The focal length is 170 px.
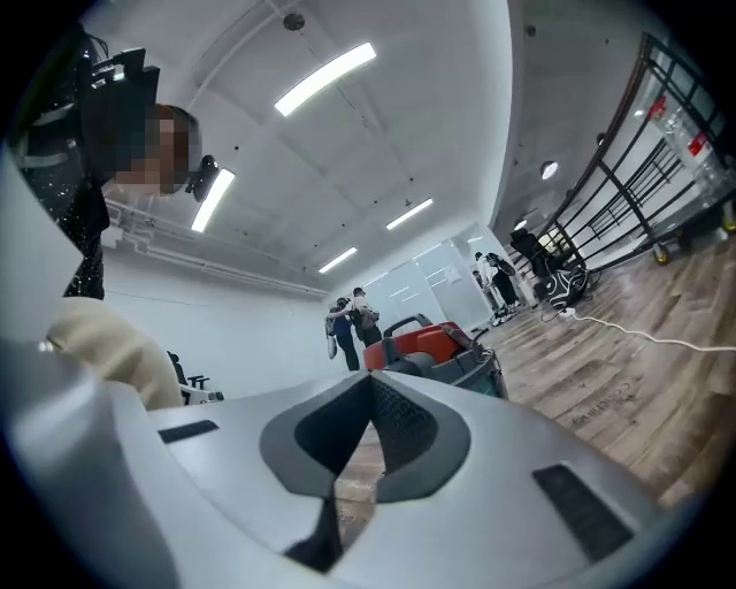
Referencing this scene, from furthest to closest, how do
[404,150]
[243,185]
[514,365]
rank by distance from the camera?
[404,150], [243,185], [514,365]

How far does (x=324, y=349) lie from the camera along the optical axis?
5263 mm

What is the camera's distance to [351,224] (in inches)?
191.16

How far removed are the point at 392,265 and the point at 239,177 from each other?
4415 mm

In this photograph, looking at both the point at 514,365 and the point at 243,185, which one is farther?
the point at 243,185

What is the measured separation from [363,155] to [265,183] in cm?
208.4

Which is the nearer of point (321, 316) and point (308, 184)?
point (308, 184)

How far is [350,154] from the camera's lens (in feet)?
9.723

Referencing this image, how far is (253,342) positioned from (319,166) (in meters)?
4.056

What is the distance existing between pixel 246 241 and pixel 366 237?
11.553ft

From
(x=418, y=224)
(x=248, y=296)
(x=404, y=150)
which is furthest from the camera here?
(x=418, y=224)

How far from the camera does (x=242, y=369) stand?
2.956 meters

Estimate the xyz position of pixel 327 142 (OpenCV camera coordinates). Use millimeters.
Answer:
(-780, -2750, 2572)

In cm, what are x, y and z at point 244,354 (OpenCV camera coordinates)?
(-269.8, 136.9, 315.4)

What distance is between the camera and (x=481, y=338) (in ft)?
7.209

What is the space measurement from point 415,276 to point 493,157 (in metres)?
3.424

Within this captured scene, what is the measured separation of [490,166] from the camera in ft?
8.216

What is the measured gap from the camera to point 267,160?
2433mm

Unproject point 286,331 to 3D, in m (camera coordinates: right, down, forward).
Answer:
(-2.245, 1.100, 4.400)

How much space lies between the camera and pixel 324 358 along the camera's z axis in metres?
5.096

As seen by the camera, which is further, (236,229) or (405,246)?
(405,246)

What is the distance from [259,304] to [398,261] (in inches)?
160.36

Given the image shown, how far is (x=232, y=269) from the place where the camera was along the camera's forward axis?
3.176 meters
